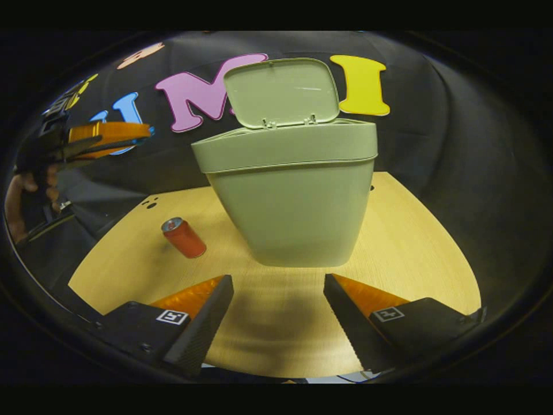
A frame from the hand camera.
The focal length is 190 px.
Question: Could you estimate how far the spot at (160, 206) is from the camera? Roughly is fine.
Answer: The spot at (160, 206) sits about 72 cm away.

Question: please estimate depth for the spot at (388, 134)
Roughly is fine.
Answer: Depth: 51 cm.

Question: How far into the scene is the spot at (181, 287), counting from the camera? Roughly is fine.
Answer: I'd say 32 cm.

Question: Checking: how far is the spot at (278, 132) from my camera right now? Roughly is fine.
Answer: 16 cm, roughly.

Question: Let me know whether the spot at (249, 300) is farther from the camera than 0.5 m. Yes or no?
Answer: no

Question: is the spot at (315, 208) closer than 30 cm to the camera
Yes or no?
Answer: yes

